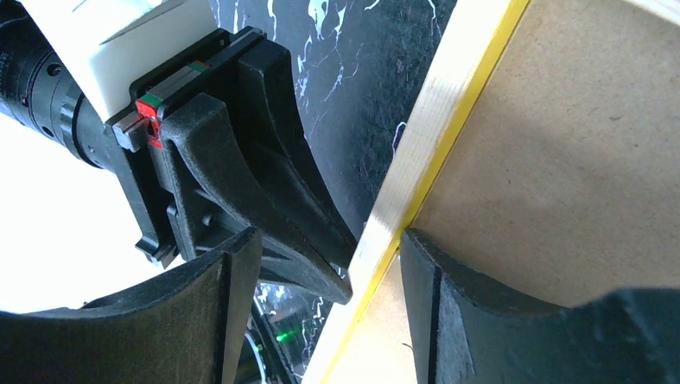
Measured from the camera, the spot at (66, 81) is 15.5cm away.
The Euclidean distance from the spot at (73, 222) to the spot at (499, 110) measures 64.6cm.
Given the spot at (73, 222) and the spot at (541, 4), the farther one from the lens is the spot at (73, 222).
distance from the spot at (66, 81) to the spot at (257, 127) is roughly 7.9cm
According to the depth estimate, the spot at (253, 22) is 25.8cm from the camera.
